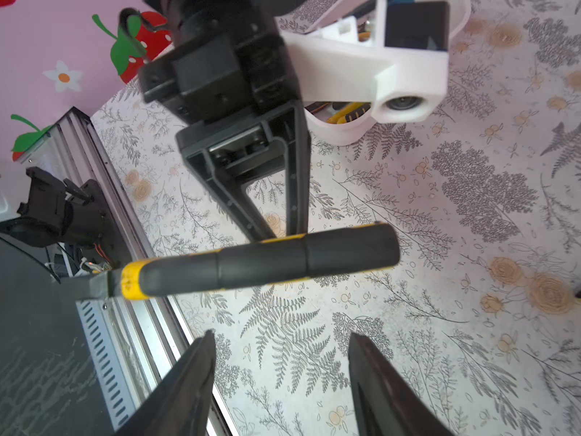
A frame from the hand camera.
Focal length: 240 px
Input: What is the depth separation between pixel 538,157 and pixel 88,258, the farther of the two? (Unit: cm) Format: JSON
Output: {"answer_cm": 9.1}
Input: Tell me how far it is between pixel 499,95 and pixel 557,205. (Unit: cm) Format: JSON
Output: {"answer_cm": 15.1}
Input: What is the depth value of pixel 417,159? (Unit: cm) Format: JSON
Output: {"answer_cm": 34.3}
Input: If you measured from the camera, how much farther would pixel 43,412 be than pixel 427,52? (Unit: cm) Format: JSON
Output: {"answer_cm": 22.1}
